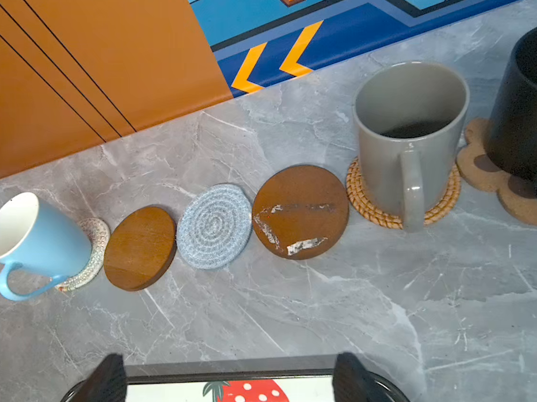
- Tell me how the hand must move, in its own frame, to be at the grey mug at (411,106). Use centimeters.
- 16.1 centimetres right, 2.0 centimetres up and 22.1 centimetres forward.
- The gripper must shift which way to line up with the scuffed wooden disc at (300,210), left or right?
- Right.
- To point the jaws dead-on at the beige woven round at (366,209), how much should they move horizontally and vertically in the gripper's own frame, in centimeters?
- 14.3 centimetres right and 8.3 centimetres down.
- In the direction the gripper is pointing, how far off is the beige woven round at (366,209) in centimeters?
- 22.8 centimetres.
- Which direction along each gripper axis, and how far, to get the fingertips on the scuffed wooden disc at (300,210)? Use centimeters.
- 7.7 centimetres right, 9.6 centimetres down and 24.6 centimetres forward.
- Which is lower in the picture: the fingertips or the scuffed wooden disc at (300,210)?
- The fingertips.
